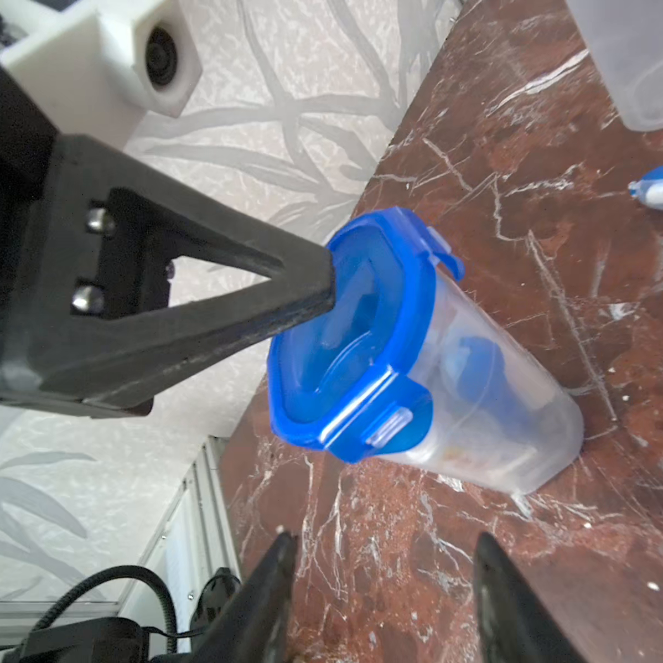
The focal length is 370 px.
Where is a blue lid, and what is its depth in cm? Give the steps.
Pixel: (350, 407)
Opposite edges: (335, 455), (388, 209)
Apparent span = √((388 - 335)² + (455 - 209)²) = 252 px
True span ≈ 7.9 cm
Distance = focal length × true span / apparent span = 370 × 7.9 / 252 = 11.6 cm
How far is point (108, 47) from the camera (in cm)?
12.5
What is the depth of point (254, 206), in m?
0.508
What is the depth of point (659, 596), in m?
0.154
